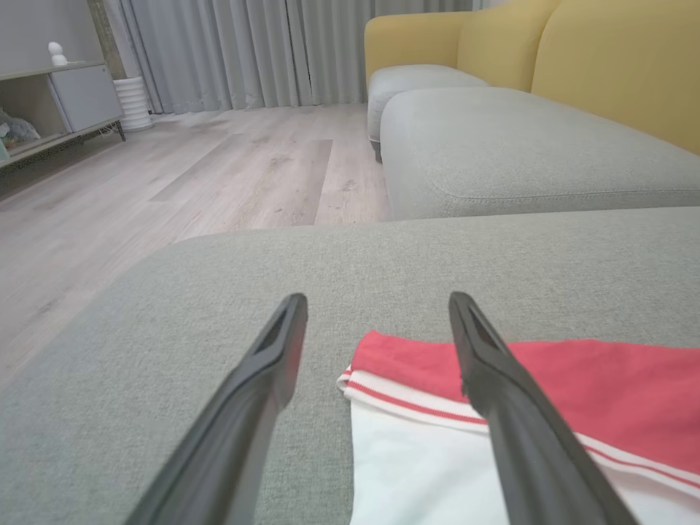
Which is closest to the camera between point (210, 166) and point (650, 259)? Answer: point (650, 259)
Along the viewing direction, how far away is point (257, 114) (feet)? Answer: 10.3
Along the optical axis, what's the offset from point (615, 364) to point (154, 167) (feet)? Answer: 6.0
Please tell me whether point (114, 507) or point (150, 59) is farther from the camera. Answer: point (150, 59)
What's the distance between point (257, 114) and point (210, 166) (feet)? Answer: 4.7
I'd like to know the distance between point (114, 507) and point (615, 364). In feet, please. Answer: 0.8
